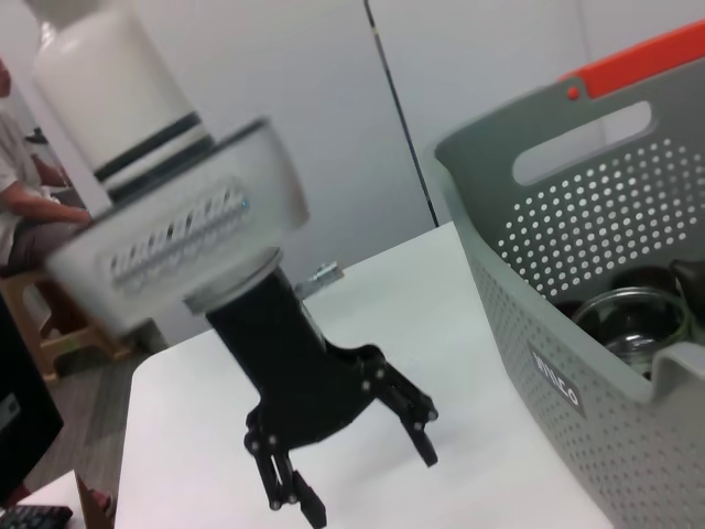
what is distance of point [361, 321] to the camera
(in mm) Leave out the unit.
666

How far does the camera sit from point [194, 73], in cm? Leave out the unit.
74.4

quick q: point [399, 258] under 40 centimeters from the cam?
No

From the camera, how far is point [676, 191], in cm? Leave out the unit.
53.1

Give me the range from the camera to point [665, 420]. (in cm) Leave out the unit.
24.8

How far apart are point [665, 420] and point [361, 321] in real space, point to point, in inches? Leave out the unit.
17.0

